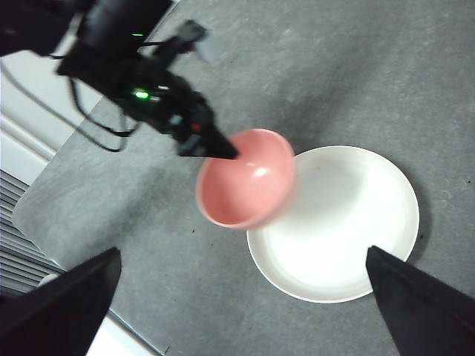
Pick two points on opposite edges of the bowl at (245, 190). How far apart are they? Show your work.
Physical size ~ 13.1 cm
Opposite edges: (206, 217), (290, 144)
Size in the image = sqrt((290 - 206)**2 + (217 - 144)**2) = 111 px
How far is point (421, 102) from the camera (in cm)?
44.9
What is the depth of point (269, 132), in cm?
40.3
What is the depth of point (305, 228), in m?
0.417
